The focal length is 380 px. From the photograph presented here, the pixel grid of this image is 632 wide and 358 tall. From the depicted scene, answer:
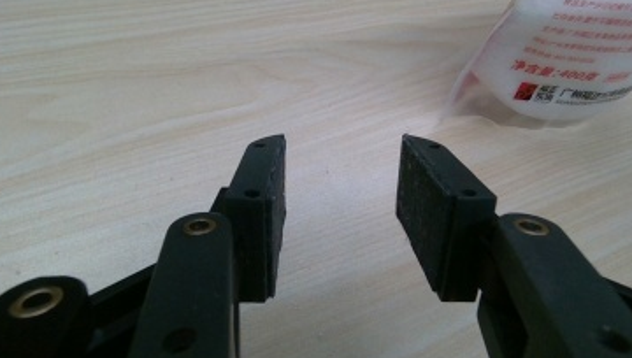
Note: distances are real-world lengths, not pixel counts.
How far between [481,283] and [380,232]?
0.234 feet

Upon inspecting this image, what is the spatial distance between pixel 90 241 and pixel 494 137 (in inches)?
7.07

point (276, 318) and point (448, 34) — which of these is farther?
point (448, 34)

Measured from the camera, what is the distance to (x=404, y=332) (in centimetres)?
13.2

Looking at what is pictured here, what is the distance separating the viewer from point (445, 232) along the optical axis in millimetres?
81

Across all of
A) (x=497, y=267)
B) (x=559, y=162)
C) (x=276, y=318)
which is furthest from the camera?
(x=559, y=162)

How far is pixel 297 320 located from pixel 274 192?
60 millimetres

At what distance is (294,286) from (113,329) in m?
0.076

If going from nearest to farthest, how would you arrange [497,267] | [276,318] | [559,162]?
[497,267], [276,318], [559,162]

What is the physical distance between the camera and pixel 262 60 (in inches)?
7.62

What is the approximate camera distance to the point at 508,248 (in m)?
0.070

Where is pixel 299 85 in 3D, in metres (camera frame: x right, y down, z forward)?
(-0.008, -0.046, 0.187)

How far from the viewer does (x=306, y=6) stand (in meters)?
0.222

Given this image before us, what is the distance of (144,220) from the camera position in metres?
0.141

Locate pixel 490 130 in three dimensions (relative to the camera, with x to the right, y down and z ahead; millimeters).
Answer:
(87, -24, 188)

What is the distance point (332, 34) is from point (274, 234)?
0.514 feet

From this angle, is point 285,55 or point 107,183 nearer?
point 107,183

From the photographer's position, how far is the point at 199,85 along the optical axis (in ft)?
0.589

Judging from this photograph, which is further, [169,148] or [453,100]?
[453,100]

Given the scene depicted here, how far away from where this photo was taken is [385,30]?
219 mm

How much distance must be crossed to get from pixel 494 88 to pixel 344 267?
10.6 cm

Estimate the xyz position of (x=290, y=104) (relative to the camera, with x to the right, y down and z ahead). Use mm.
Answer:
(-12, -35, 180)

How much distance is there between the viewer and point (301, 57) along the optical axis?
0.198m
